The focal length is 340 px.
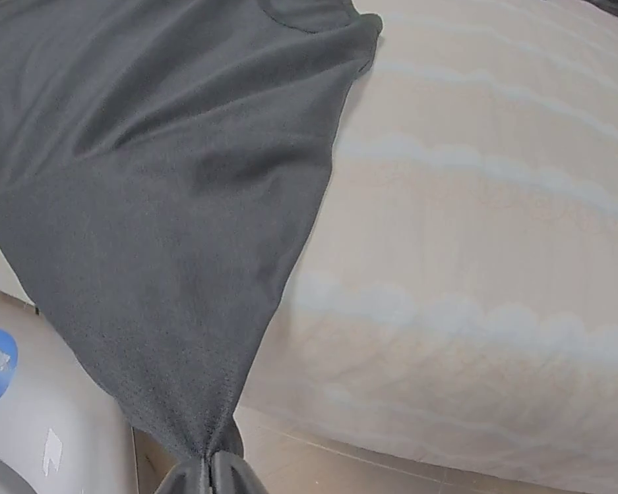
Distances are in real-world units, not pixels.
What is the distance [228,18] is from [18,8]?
0.258 metres

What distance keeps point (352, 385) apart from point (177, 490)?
11.3 centimetres

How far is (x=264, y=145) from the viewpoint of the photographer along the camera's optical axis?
0.149 metres

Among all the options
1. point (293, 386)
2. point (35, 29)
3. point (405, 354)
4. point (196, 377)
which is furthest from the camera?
point (35, 29)

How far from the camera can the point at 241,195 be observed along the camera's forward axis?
0.145 metres

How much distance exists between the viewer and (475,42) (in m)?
0.236

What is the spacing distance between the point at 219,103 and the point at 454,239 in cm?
12.9

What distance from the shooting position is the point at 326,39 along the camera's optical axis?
7.70 inches

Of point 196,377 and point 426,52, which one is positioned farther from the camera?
point 426,52

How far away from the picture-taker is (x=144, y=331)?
4.50 inches

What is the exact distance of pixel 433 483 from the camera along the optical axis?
0.442 m

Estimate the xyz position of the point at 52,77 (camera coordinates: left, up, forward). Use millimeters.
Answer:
(161, 121, 174)

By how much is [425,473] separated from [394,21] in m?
0.538

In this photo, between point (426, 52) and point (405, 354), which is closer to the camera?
point (405, 354)

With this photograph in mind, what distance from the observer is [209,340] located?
0.116 meters

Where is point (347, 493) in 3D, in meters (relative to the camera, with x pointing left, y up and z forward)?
(-0.073, -0.337, 0.419)

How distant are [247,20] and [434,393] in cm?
25.6

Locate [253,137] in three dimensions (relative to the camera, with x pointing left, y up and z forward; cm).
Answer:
(2.3, 4.9, 15.2)

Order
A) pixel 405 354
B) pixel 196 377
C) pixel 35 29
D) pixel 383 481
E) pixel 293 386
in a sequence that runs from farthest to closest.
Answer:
pixel 383 481
pixel 35 29
pixel 293 386
pixel 405 354
pixel 196 377

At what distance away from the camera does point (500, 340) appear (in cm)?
13.8

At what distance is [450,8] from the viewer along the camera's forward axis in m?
0.263

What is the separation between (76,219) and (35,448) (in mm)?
237

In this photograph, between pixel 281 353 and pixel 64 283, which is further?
pixel 281 353
